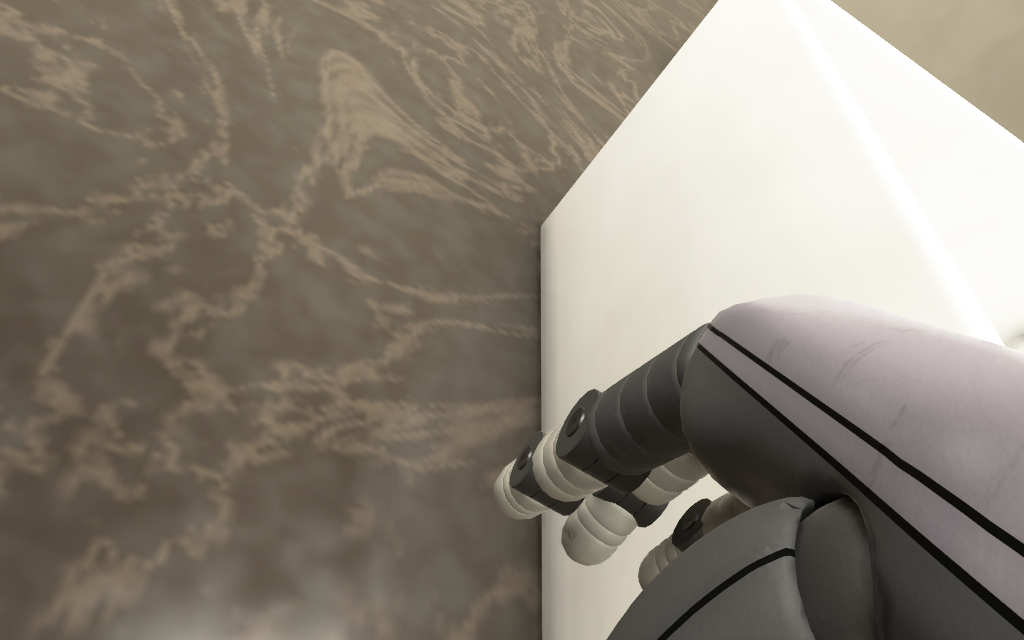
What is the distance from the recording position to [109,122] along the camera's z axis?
0.907 m

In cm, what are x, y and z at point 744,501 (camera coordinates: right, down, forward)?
(3.0, 2.3, 10.5)

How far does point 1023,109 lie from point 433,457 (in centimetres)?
356.7

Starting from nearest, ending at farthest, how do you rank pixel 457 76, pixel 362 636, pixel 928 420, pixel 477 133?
pixel 928 420, pixel 362 636, pixel 477 133, pixel 457 76

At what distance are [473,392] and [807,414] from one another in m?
0.863

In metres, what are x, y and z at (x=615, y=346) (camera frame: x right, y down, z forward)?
(0.110, 0.028, 0.882)

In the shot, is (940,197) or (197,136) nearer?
(197,136)

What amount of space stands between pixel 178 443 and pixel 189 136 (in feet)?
1.384

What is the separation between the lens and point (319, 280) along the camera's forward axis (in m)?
0.925

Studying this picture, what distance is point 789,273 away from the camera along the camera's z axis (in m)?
0.671

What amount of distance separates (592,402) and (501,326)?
2.915 feet

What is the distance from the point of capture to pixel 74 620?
573mm

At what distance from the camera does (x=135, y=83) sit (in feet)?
3.191

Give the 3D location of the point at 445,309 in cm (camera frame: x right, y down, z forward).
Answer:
(-8.1, -1.3, 101.3)

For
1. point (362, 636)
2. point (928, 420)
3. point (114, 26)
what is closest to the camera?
point (928, 420)

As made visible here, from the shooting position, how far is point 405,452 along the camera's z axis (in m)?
0.832

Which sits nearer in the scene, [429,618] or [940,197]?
[429,618]

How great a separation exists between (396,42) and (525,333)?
63.0cm

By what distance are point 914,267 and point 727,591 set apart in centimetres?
54.4

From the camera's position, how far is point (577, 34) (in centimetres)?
193.4

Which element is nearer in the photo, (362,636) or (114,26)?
(362,636)

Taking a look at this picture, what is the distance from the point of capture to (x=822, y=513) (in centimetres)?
7.8

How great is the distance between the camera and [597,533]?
0.198 metres
